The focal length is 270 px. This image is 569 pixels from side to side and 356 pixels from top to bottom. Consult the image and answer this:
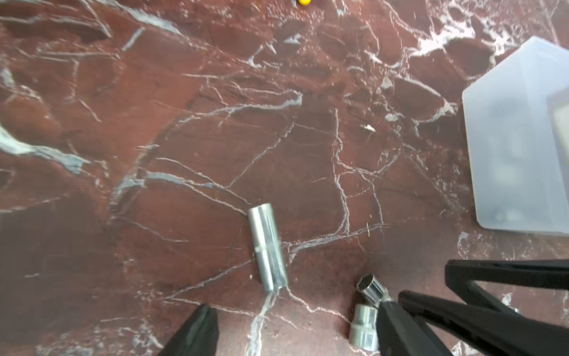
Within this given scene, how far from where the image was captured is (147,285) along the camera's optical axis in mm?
159

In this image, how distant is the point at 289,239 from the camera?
7.35 inches

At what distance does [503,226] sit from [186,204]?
0.246 metres

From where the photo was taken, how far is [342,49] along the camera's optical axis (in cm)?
23.2

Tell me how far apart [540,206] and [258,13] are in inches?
9.94

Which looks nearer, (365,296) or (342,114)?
(365,296)

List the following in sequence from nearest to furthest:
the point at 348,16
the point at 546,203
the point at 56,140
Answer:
the point at 56,140
the point at 546,203
the point at 348,16

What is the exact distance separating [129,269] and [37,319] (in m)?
0.043

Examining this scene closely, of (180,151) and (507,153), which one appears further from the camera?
(507,153)

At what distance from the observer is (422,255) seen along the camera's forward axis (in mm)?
216

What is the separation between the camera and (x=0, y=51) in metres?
0.159

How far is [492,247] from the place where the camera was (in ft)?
0.788

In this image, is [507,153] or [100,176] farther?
[507,153]

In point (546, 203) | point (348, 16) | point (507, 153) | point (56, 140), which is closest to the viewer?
point (56, 140)

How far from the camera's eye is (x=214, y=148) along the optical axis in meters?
0.184

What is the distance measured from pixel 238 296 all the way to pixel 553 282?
16.4 cm

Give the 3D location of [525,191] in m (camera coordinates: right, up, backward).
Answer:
(0.184, -0.009, -0.197)

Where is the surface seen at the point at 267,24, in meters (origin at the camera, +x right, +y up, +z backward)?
(-0.013, 0.118, -0.214)

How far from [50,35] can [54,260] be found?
4.99 inches

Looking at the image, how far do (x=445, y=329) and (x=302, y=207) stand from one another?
10.3 cm

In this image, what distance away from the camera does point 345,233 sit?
0.655 feet

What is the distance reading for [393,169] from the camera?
8.81 inches

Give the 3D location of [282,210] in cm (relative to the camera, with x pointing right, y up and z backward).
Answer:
(0.0, -2.0, -18.9)
